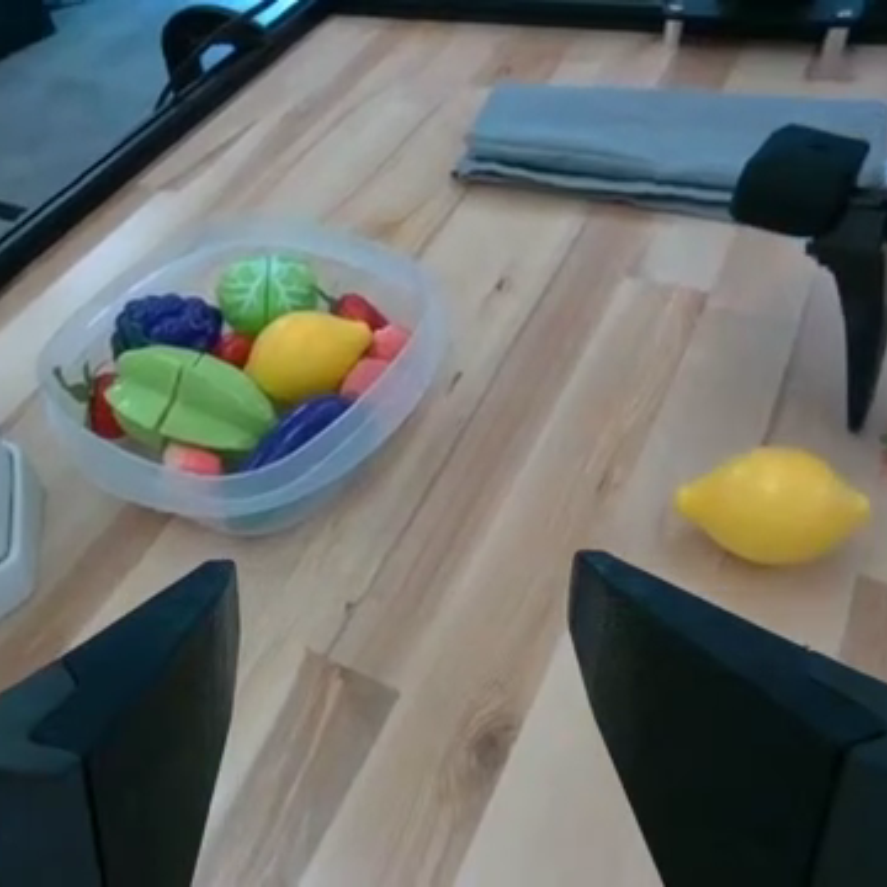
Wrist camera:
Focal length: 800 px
Does the small yellow toy lemon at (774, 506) show up to the right of the hand in the frame? Answer yes or no. Yes.
would the gripper's fingertips end up beyond the small yellow toy lemon after going 0.32 m forward? Answer yes or no. Yes.
